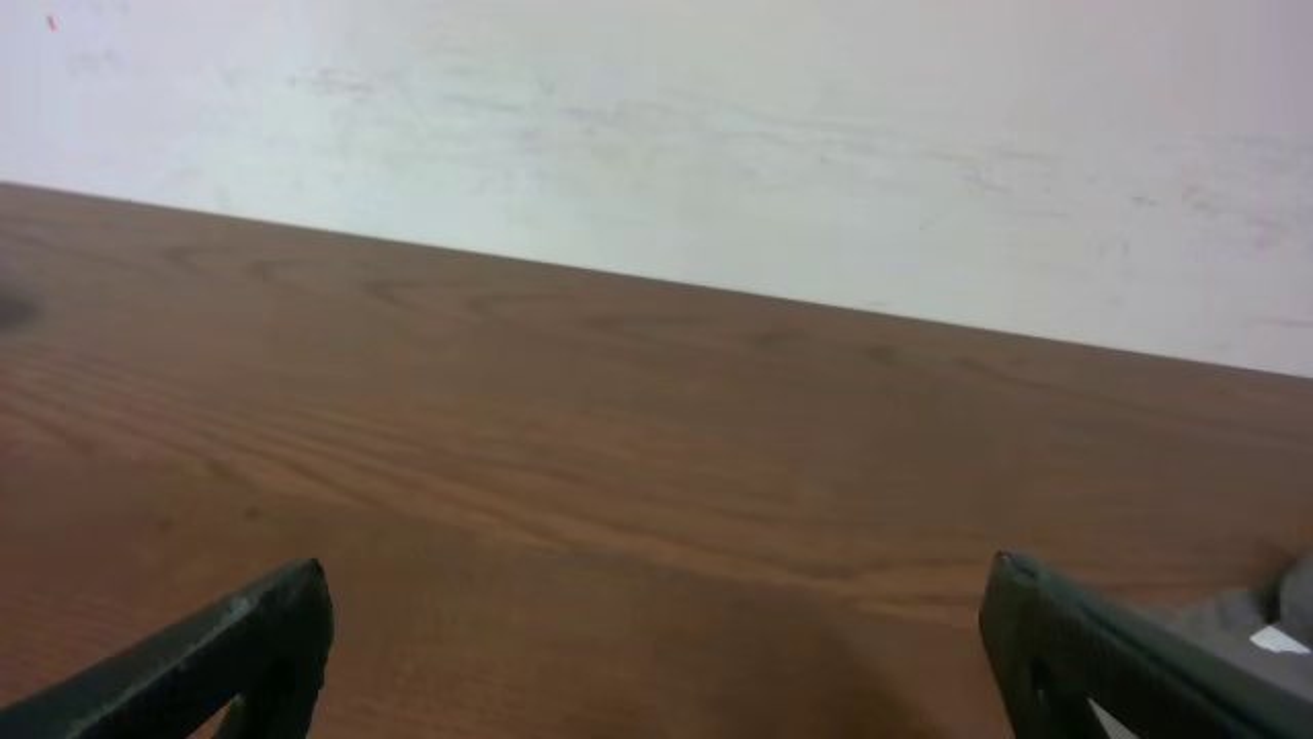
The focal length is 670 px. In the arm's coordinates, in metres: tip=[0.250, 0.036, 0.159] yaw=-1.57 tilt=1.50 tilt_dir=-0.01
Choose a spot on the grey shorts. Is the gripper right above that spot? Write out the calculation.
Grey shorts: pixel (1236, 618)
Where the gripper would land: below the picture
Offset right in the picture ≈ 0.296 m
Offset up in the picture ≈ 0.160 m
Picture right, in the arm's axes = (cos(yaw), sin(yaw)) = (cos(-1.57), sin(-1.57)) = (0.001, -1.000)
Picture up, in the arm's axes = (-sin(yaw), cos(yaw)) = (1.000, 0.001)
Move = offset right × picture right + offset up × picture up = 0.296 × (0.001, -1.000) + 0.160 × (1.000, 0.001) = (0.160, -0.296) m
Goal = tip + move = (0.250, 0.036) + (0.160, -0.296) = (0.410, -0.260) m
Length of the move = √(0.160² + (-0.296)²) = 0.336 m
Lined up (within 0.02 m)? 0.336 ≥ 0.02, so no
